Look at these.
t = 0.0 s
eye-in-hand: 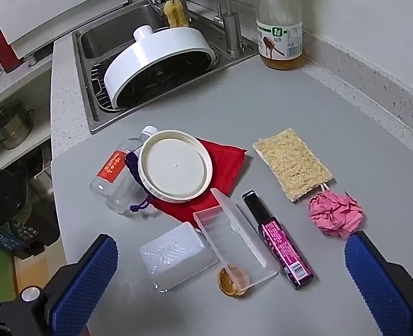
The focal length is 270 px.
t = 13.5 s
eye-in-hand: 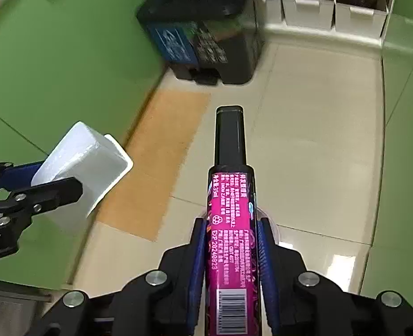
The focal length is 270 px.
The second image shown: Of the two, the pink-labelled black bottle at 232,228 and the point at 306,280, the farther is the pink-labelled black bottle at 232,228.
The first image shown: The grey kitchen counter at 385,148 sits 33.9 centimeters from the camera.
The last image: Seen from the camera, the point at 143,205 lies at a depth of 95.2 centimeters.
